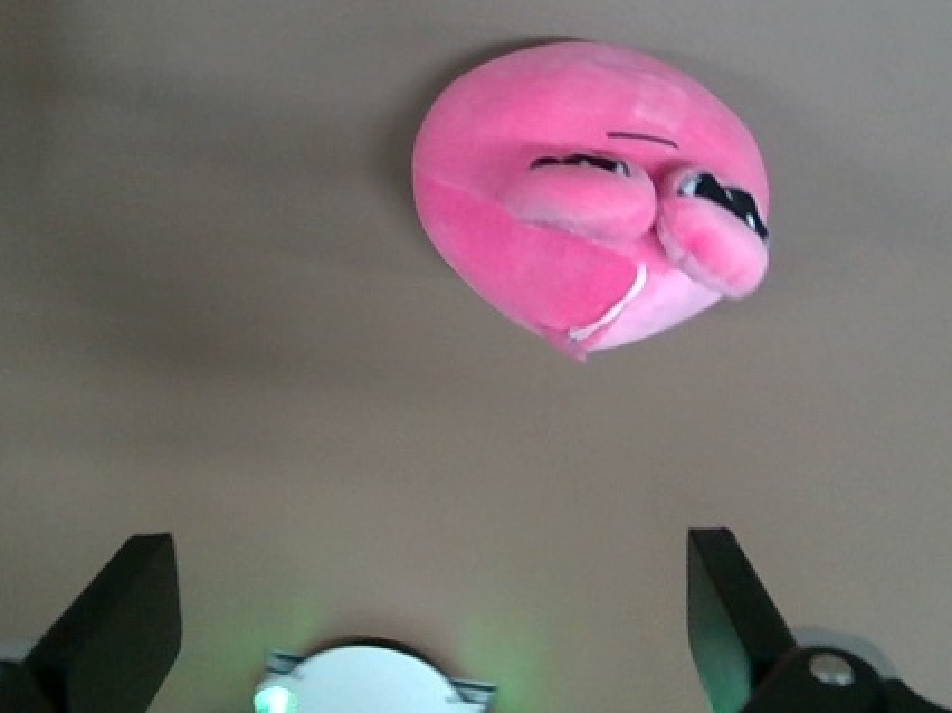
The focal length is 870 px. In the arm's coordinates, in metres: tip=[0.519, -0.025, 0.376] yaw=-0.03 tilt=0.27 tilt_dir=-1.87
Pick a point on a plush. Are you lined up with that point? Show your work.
Plush: at (591, 188)
Going straight down, the gripper lands at: (499, 155)
Error right in the image ≈ 0.039 m
Error up in the image ≈ 0.006 m (as if seen from straight overhead; perspective puts the point's pixel below the landing spot)
Image right, in the arm's axes = (cos(yaw), sin(yaw)) = (cos(-0.03), sin(-0.03)) = (1.000, -0.030)
Image up, in the arm's axes = (-sin(yaw), cos(yaw)) = (0.030, 1.000)
Move = error right * image right + error up * image up = 0.039 * (1.000, -0.030) + 0.006 * (0.030, 1.000) = (0.039, 0.005) m
Goal = tip + move = (0.519, -0.025) + (0.039, 0.005) = (0.558, -0.020) m
Length of the move = sqrt(0.039^2 + 0.005^2) = 0.039 m
Lined up (within 0.02 m)? 0.039 >= 0.02, so no
